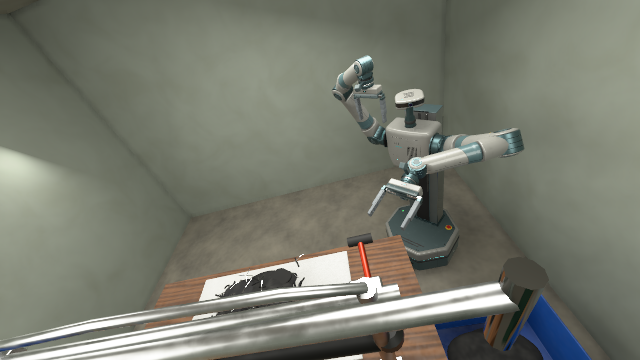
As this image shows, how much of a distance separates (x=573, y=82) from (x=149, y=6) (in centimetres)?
298.9

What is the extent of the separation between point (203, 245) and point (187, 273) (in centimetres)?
37.7

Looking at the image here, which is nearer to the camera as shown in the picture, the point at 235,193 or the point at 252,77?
the point at 252,77

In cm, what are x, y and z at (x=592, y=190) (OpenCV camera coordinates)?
(137.8, 5.3, 123.8)

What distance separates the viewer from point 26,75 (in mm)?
2077

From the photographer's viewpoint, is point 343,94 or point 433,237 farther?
point 433,237

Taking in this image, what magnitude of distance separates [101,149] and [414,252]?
3.21 metres

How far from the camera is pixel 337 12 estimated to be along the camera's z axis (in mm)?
2150

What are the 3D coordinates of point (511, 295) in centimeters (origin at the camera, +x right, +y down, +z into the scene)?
(26.4, 15.9, 33.7)

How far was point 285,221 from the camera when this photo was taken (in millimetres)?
2986

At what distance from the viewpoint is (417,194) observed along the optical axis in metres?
0.90

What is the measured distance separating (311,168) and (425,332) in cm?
228.5

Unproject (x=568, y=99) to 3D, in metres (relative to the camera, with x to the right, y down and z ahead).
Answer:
(1.261, -0.409, 1.243)

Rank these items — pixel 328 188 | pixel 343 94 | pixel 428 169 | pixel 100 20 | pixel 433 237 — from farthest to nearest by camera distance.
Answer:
pixel 328 188, pixel 100 20, pixel 433 237, pixel 343 94, pixel 428 169

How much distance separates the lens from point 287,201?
3.27 metres

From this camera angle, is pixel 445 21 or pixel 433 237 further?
pixel 445 21

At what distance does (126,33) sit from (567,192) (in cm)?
350.9

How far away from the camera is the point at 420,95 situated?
4.270ft

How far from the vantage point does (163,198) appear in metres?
3.19

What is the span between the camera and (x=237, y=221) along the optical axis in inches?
127.71

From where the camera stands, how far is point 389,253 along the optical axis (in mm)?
1470

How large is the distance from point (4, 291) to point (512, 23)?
3.71m

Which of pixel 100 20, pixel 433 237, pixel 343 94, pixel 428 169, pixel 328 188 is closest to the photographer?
pixel 428 169
